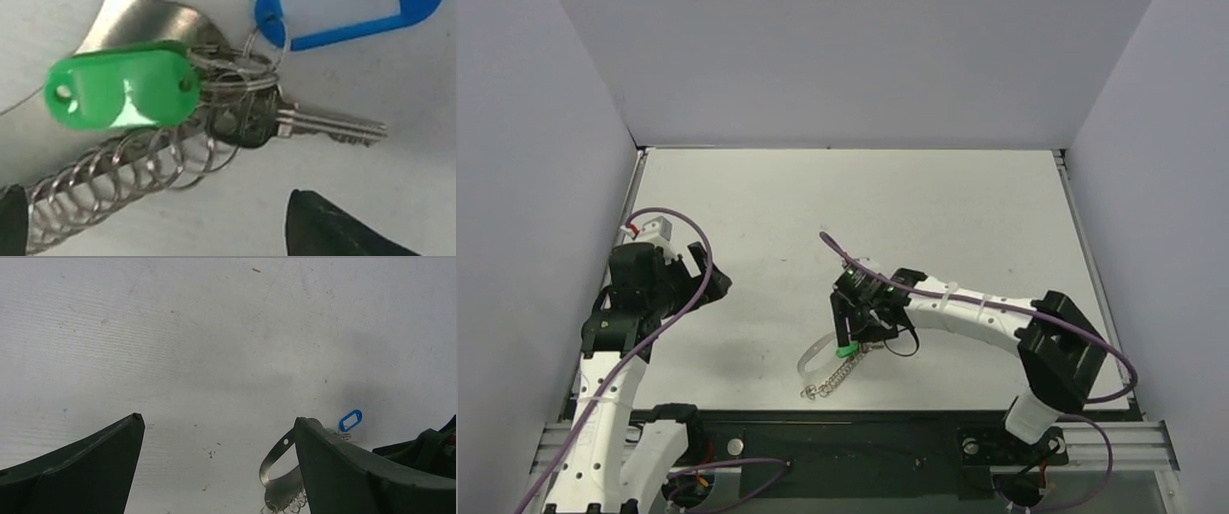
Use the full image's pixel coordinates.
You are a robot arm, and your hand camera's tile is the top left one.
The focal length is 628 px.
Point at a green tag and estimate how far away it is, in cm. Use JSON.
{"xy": [123, 89], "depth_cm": 17.8}
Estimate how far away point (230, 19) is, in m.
0.173
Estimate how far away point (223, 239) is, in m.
0.214
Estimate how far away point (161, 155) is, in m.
0.199
